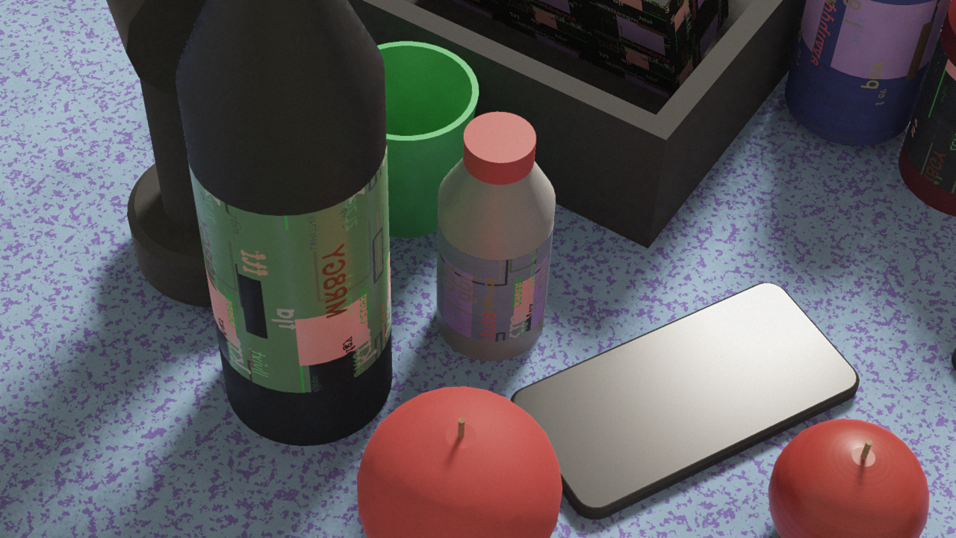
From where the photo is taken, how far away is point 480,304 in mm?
681

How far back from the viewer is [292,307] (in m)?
0.604

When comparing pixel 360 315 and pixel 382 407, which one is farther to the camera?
pixel 382 407

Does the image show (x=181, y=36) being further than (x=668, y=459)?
No

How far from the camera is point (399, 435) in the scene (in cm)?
59.8

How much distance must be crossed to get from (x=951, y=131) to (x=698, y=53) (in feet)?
0.473

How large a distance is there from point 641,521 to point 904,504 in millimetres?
112

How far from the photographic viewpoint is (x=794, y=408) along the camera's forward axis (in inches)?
27.10

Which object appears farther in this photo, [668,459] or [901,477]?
[668,459]

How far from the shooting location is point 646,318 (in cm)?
73.0

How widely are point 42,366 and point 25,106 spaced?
0.575 ft

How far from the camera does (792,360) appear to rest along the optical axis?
27.79 inches

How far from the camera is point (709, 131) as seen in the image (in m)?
0.760

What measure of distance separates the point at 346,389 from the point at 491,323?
0.076 metres

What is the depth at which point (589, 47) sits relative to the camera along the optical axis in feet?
2.709

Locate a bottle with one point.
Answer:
[494,241]

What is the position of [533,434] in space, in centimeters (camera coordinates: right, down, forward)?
(2.2, 6.5, 60.6)

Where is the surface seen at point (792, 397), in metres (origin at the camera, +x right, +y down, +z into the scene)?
(0.141, 0.058, 0.692)
